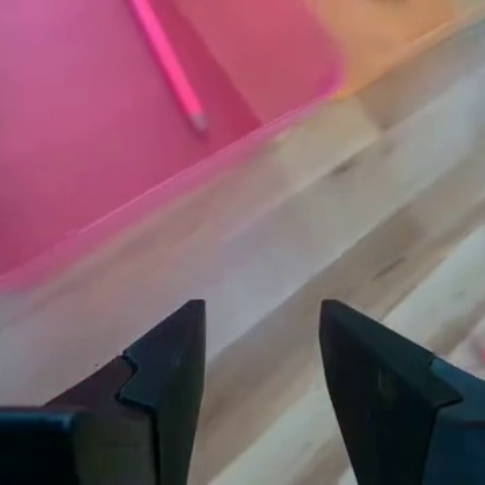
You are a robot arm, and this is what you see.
**Question:** From the camera's perspective, should a hand pushing the pink pen at pixel x=148, y=20 sideways away from the gripper start on its left or right side?
**Answer:** right

**Question:** To grab the pink bin at pixel x=94, y=152, should the gripper move toward the right or left side of the image?
**Answer:** left

**Question:** Should a person facing the camera turn left to look at the orange bin at pixel x=384, y=31?
**Answer:** yes

